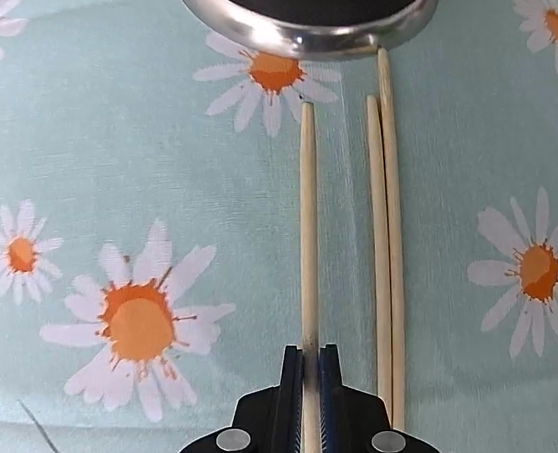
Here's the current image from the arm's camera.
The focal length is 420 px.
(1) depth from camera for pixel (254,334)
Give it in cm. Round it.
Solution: That's 14 cm.
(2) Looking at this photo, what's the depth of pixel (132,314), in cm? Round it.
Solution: The depth is 14 cm.
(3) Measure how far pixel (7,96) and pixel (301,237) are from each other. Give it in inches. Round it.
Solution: Estimated: 5 in.
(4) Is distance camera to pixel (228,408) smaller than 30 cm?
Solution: yep
